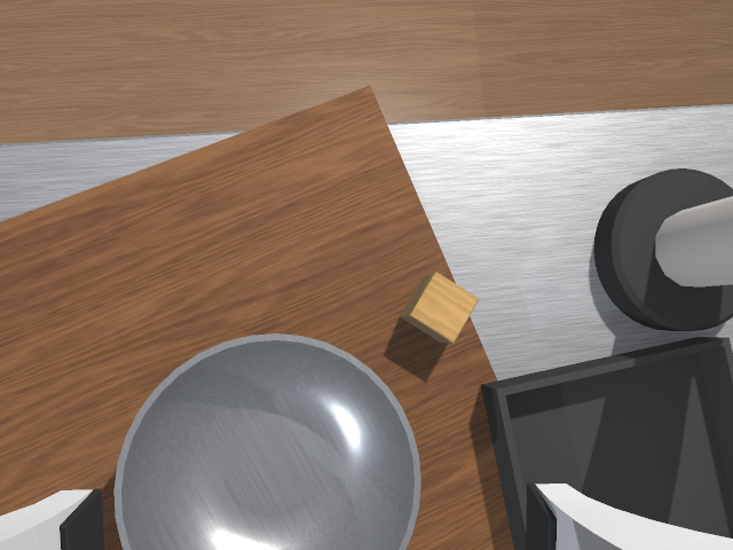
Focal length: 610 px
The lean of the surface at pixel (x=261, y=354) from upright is 31°.
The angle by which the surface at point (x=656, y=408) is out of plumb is 90°.
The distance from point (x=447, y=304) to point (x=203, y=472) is 15 cm.
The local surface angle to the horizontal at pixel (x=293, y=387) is 34°.
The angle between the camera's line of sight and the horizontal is 81°.
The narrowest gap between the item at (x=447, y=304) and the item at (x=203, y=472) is 4 cm.
